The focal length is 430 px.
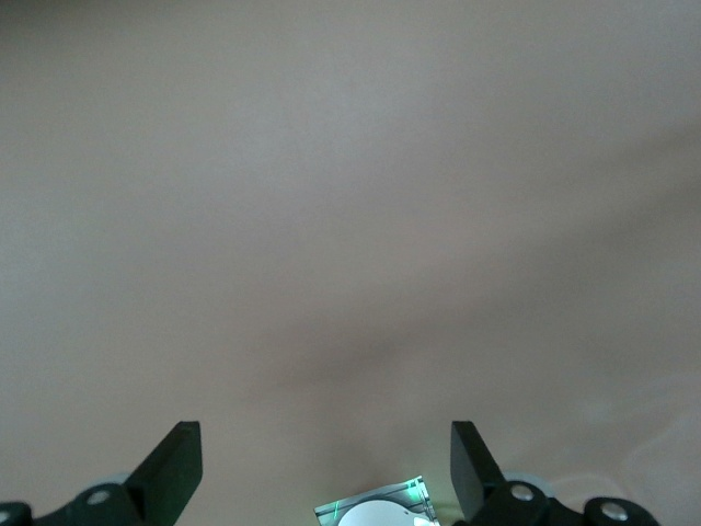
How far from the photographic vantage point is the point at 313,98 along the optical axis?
23.33 inches

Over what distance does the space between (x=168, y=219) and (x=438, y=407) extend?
1.670 feet

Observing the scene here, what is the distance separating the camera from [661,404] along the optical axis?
687 mm

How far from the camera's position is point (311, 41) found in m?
0.578

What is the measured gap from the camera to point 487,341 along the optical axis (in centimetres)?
66.3

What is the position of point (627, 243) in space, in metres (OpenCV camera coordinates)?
(0.413, -0.036, 0.636)

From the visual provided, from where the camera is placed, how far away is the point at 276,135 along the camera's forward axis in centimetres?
60.1

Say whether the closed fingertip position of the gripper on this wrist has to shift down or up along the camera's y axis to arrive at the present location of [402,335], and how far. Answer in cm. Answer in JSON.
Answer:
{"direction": "down", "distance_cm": 4.3}

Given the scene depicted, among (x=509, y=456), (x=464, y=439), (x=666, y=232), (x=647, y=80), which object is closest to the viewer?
(x=464, y=439)

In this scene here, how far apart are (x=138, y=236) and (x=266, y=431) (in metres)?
0.365

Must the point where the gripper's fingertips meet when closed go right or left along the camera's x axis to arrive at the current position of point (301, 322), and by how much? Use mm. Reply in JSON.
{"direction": "left", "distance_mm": 70}

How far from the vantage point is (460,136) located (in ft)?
1.983

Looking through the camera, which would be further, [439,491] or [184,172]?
[439,491]

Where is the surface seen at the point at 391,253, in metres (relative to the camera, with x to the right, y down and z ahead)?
(0.056, -0.021, 0.635)

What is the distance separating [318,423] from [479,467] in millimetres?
609

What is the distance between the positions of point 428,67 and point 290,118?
205 millimetres

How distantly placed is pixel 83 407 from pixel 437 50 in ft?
2.507

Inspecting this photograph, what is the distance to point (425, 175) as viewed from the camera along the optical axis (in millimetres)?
614

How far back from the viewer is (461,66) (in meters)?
0.586

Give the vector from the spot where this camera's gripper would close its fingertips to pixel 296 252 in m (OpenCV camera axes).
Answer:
(-0.075, -0.085, 0.470)

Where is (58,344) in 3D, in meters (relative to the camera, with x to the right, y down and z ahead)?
(-0.460, 0.120, 0.655)

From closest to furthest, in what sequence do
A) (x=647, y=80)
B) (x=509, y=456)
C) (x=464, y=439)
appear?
(x=464, y=439)
(x=647, y=80)
(x=509, y=456)

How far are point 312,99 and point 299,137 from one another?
0.182ft

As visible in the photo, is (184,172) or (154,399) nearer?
(184,172)

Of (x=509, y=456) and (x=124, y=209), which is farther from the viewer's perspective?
(x=509, y=456)

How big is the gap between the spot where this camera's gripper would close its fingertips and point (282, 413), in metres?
0.556

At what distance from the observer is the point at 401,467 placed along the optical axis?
70.4 cm
